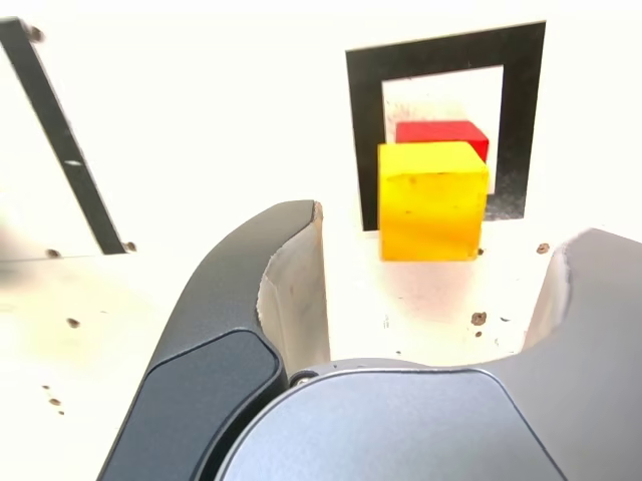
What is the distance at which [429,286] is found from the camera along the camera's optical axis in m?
0.267

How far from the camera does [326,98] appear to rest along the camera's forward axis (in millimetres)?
214

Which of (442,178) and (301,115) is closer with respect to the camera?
(442,178)

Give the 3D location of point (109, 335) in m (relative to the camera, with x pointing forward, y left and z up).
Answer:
(0.324, 0.174, -0.079)

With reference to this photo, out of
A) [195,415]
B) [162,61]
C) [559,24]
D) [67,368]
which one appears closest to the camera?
[195,415]

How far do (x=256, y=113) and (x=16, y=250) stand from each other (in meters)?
0.216

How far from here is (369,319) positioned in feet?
0.939

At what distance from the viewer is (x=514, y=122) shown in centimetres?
21.0

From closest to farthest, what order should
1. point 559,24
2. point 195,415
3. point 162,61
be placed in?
point 195,415 < point 559,24 < point 162,61

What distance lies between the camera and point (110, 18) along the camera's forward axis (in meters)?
0.206

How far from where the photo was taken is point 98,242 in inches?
10.94

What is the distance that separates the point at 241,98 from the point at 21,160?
6.15 inches

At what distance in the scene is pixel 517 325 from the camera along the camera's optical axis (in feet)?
0.903

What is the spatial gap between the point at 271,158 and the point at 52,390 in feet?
1.065

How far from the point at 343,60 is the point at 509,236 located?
0.146 metres

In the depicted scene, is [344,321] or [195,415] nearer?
[195,415]

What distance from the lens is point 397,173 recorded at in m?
0.153

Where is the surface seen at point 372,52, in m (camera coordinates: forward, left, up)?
(0.201, -0.028, 0.097)

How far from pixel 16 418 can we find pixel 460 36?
51.7cm

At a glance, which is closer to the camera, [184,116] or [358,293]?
[184,116]

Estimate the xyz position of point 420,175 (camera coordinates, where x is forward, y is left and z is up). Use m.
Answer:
(0.151, -0.040, 0.025)

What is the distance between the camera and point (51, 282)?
0.302 metres
